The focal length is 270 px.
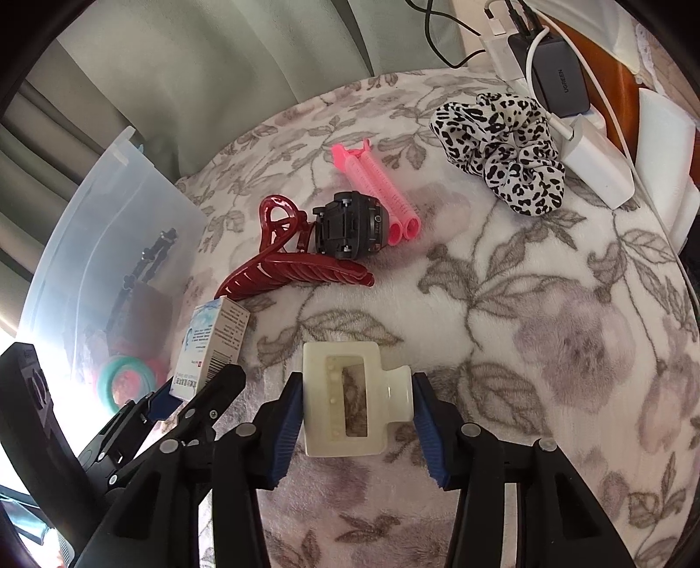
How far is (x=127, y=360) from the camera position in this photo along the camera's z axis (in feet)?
0.569

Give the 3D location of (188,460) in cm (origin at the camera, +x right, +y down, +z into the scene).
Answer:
(-5.2, 4.8, 6.2)

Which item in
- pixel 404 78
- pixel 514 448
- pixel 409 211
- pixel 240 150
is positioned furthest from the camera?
pixel 240 150

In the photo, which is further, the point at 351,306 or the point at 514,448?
the point at 351,306

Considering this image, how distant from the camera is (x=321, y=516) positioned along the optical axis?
0.370ft

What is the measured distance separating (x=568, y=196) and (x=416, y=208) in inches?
4.18

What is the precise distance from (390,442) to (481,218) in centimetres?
13.4

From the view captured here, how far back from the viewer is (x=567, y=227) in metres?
0.116

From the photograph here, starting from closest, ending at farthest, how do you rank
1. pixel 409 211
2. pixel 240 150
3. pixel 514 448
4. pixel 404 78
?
pixel 514 448 < pixel 409 211 < pixel 404 78 < pixel 240 150

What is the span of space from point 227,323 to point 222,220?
17.0 cm

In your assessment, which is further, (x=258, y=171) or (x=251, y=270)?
(x=258, y=171)

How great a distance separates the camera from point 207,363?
138 millimetres

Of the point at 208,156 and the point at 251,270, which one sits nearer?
the point at 251,270

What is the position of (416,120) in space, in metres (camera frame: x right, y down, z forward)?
(0.058, -0.174, 0.202)

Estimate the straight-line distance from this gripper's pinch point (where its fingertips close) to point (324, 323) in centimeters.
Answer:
4.3

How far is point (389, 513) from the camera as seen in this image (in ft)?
0.334

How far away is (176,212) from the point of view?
0.791 ft

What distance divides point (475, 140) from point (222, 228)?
25.3cm

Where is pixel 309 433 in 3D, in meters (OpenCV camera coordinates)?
(-0.019, 0.053, 0.103)

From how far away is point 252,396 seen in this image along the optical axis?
16.0 centimetres

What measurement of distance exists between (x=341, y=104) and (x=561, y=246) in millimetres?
306

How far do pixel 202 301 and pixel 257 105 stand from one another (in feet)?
0.989

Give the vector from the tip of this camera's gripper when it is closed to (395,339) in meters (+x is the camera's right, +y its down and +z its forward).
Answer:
(0.020, -0.020, 0.007)

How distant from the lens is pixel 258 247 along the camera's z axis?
214 millimetres

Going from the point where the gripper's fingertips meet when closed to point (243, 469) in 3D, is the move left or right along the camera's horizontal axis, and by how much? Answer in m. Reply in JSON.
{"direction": "left", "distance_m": 0.031}

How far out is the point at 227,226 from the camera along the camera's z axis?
0.254 metres

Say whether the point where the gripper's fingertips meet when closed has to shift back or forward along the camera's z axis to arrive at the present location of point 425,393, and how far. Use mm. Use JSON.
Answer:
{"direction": "back", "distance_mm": 31}
